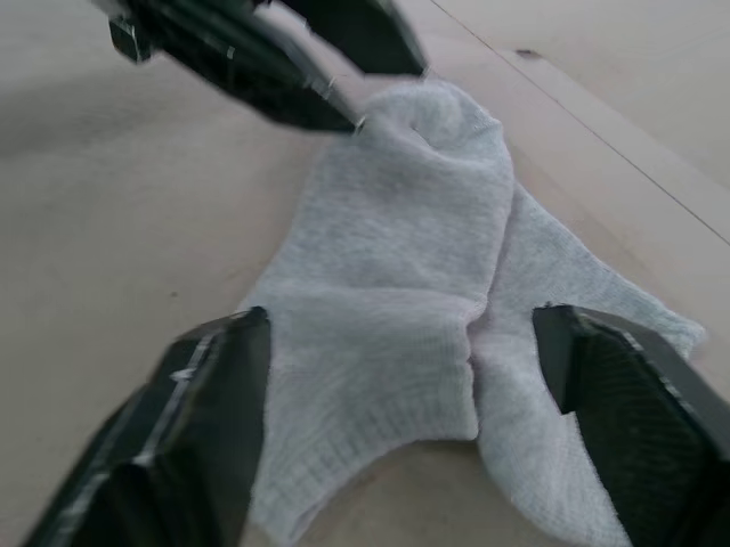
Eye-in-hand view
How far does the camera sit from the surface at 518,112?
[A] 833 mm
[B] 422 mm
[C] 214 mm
[C]
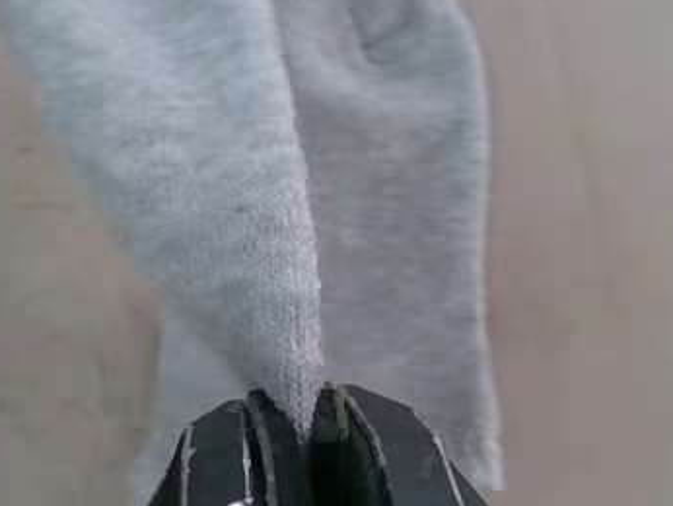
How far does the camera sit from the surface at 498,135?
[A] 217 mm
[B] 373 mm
[A]
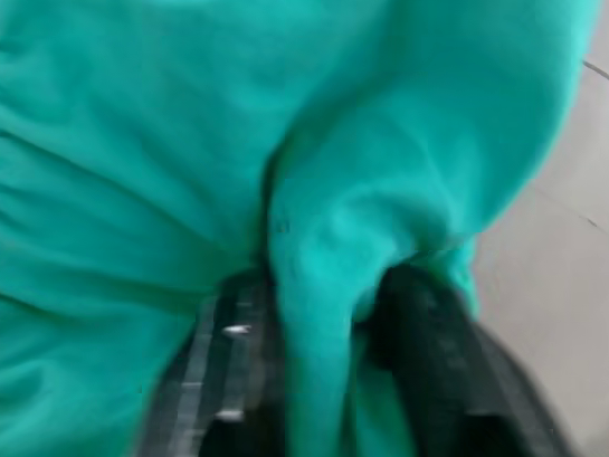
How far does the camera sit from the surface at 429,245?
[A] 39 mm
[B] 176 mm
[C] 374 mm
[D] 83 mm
[D]
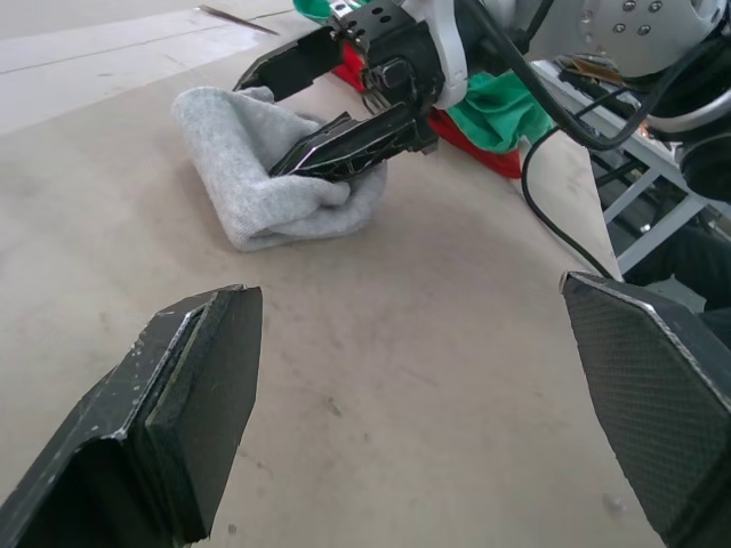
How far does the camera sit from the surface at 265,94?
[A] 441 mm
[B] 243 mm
[B]
